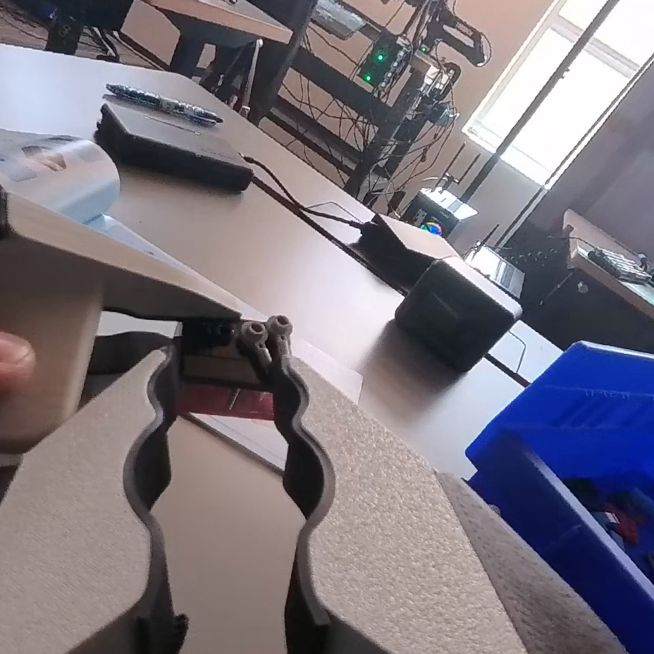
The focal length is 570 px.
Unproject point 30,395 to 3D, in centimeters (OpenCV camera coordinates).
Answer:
(-6.0, 1.4, 10.6)

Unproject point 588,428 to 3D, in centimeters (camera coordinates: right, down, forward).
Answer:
(15.5, 6.6, 37.1)

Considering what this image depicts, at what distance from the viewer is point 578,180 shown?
136.73 inches

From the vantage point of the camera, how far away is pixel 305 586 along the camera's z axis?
2.81 inches

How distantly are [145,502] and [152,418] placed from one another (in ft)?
0.05

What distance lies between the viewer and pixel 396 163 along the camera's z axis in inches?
132.27

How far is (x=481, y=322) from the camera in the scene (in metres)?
0.45

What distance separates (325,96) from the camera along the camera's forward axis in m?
3.55

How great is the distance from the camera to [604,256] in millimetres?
1982

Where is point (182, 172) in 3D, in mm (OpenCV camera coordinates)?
(-124, -124, 478)

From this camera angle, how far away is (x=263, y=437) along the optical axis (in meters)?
0.27

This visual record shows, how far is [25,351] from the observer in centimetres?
10.2

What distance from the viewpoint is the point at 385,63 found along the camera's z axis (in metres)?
2.63
